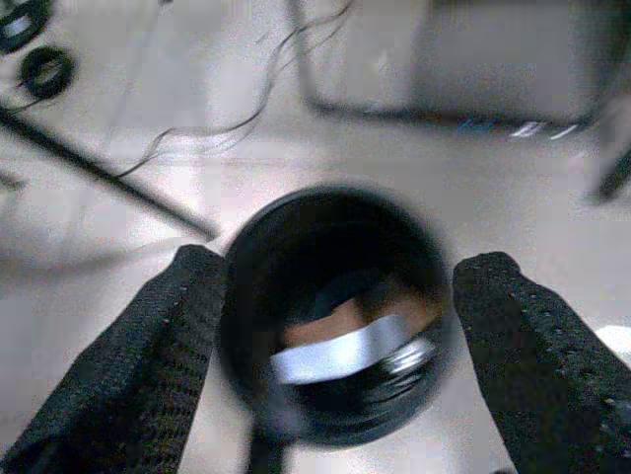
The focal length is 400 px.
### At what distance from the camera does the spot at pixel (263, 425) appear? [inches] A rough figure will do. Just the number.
15

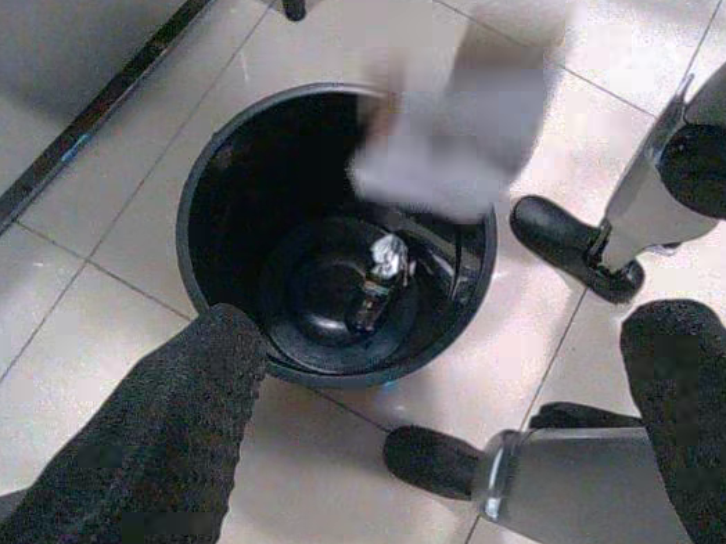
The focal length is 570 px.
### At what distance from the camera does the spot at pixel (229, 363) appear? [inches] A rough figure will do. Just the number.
3

